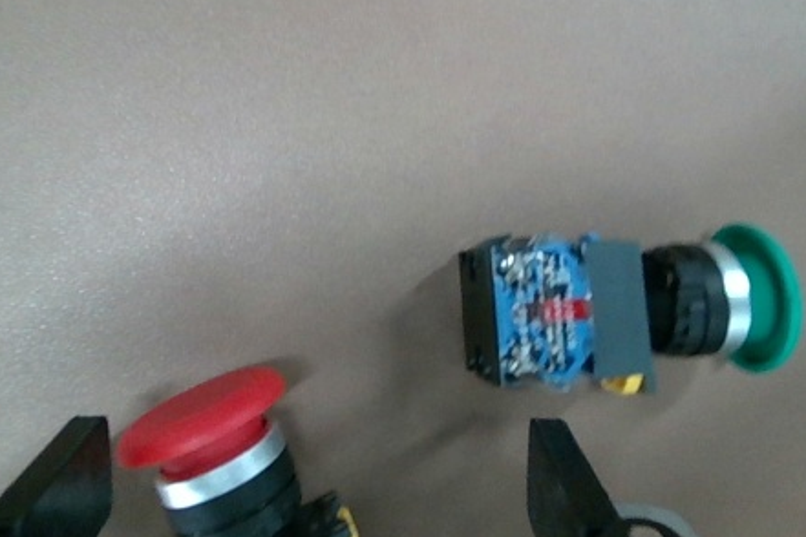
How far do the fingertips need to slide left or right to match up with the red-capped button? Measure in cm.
Laterally, the red-capped button lies away from the gripper tips by 2.2 centimeters left.
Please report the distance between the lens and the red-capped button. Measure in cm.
From where the picture was taken, the red-capped button is about 15.1 centimeters away.
